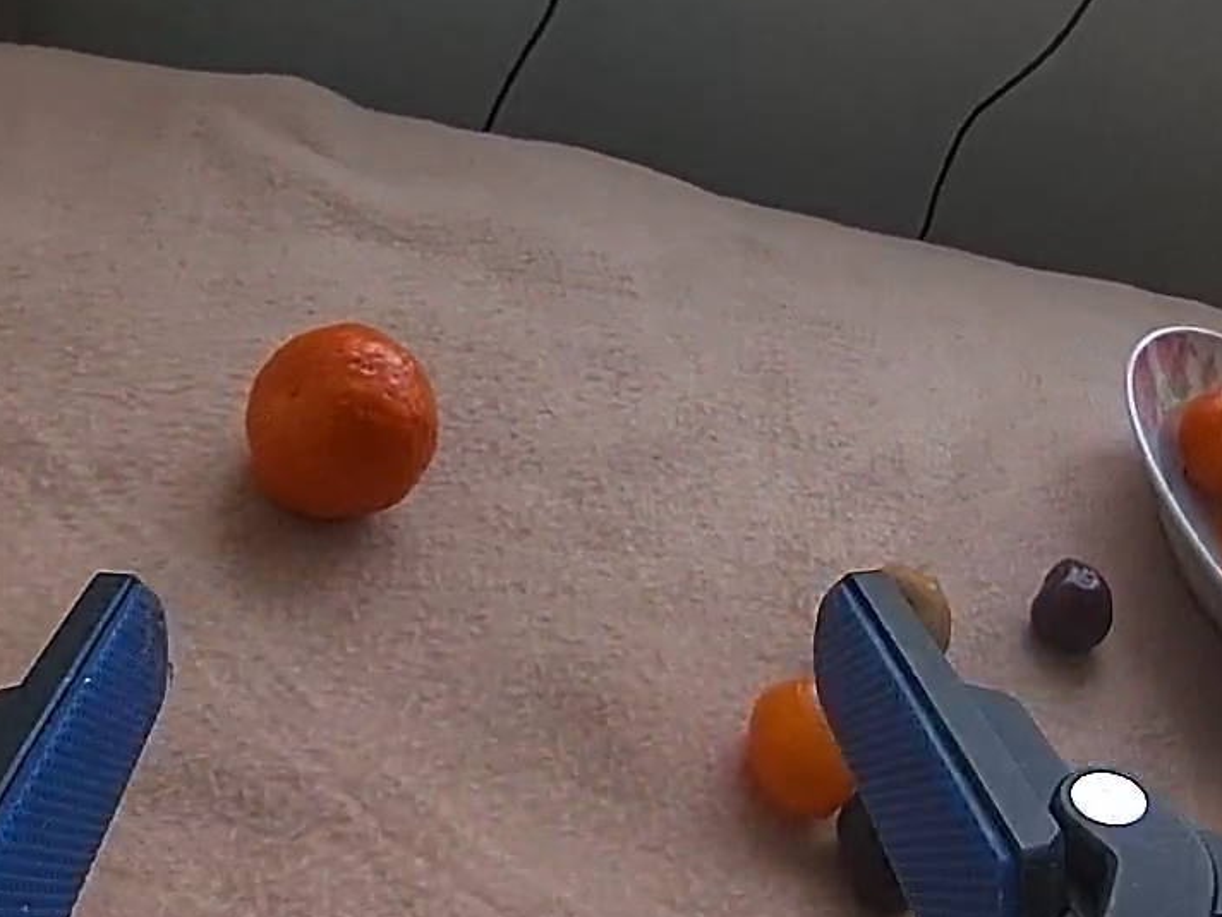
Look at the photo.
width of the orange at (344, 400) = 1.6 inches
estimated depth of the orange at (344, 400) = 8.2 inches
